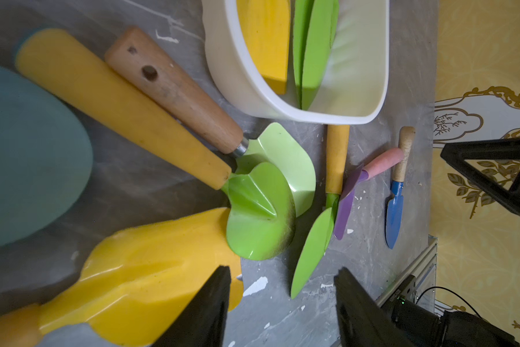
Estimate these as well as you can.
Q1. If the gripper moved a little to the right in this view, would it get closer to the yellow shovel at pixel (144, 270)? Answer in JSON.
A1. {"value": "no"}

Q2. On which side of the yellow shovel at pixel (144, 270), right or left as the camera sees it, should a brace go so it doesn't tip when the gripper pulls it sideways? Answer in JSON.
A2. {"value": "right"}

